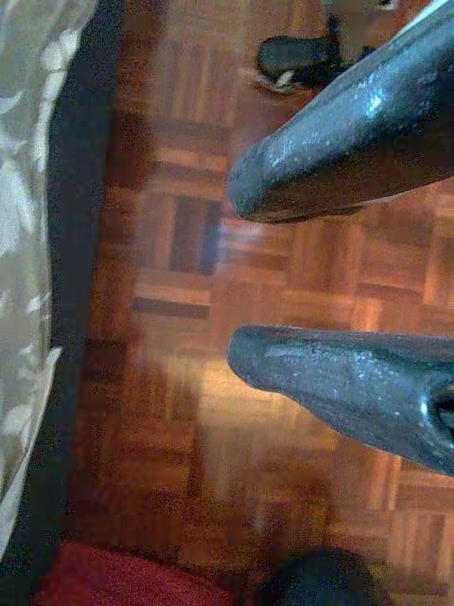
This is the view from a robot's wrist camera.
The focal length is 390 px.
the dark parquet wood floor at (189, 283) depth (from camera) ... 66.6 centimetres
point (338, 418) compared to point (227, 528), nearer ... point (338, 418)
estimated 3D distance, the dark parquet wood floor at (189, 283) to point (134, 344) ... 14.2 centimetres
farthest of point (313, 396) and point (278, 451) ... point (278, 451)
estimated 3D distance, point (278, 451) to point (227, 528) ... 17.0 centimetres
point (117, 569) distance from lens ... 60.4 centimetres
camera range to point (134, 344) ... 66.4 centimetres
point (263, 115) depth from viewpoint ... 66.4 centimetres
